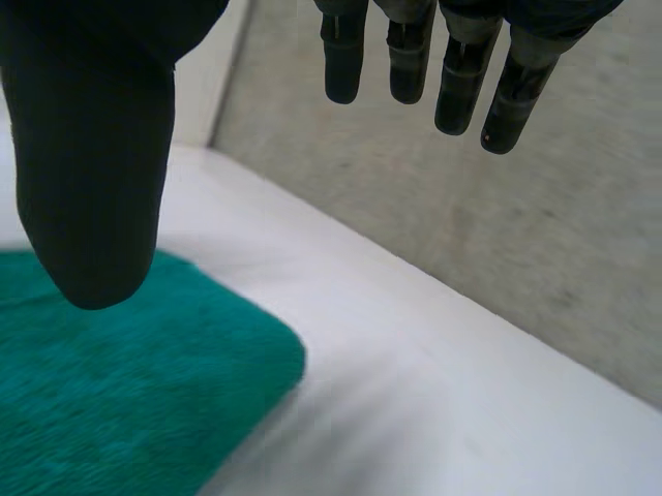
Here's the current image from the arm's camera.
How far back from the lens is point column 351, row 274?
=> About 55.6 cm.
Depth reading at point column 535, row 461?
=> About 34.0 cm.
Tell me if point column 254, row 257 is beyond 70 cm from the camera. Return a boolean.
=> False
